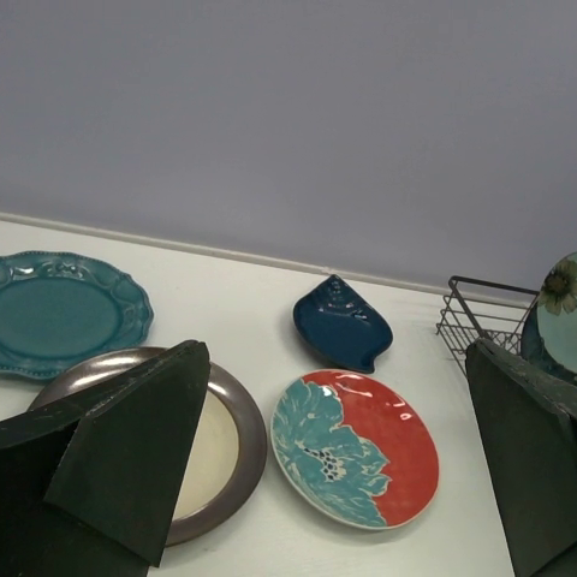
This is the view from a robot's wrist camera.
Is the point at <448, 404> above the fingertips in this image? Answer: no
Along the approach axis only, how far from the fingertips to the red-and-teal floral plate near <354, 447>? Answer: 13.3cm
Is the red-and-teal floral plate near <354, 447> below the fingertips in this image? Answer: yes
